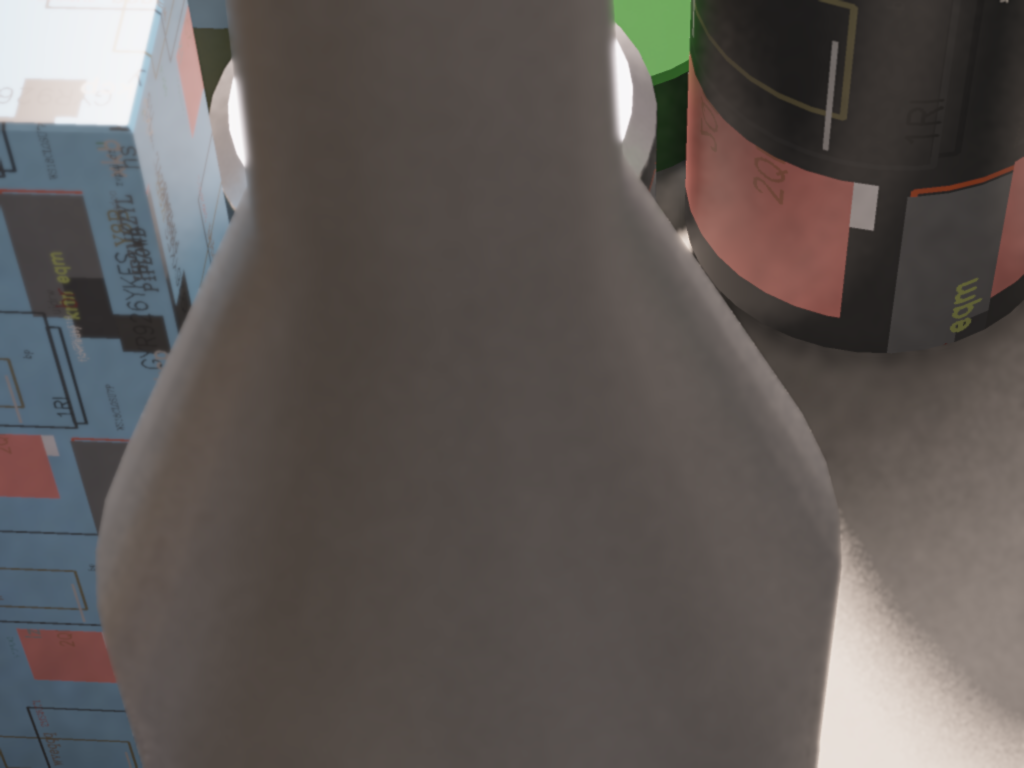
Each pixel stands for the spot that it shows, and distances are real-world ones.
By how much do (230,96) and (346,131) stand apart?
0.719 ft

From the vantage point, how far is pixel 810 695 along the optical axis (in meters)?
0.24

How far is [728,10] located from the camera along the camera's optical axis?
0.44 metres

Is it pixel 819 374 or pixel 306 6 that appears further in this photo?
pixel 819 374

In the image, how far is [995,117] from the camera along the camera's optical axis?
44.2 cm

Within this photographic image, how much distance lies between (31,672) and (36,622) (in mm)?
16

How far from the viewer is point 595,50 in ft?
0.61

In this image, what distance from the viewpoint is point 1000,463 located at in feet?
1.57

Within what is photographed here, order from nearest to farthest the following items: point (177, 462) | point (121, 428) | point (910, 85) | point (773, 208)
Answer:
1. point (177, 462)
2. point (121, 428)
3. point (910, 85)
4. point (773, 208)

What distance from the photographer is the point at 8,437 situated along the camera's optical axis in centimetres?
36.3

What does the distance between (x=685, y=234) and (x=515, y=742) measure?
0.31m

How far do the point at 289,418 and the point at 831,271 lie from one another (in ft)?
0.93

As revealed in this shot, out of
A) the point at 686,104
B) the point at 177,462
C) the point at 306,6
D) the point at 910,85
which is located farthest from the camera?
the point at 686,104

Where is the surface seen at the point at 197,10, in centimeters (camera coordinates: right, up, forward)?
(-5.6, 6.6, 42.7)

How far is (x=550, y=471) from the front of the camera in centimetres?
20.5

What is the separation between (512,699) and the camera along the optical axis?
214 millimetres

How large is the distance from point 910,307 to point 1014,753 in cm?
9.3

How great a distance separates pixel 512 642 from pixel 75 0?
0.15 meters

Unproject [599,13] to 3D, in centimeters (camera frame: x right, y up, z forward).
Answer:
(0.7, 2.8, 18.4)

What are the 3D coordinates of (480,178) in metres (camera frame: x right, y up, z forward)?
(-0.002, 0.016, 0.185)

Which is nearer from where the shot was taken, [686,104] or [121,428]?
[121,428]

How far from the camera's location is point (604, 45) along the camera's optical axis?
0.19 metres
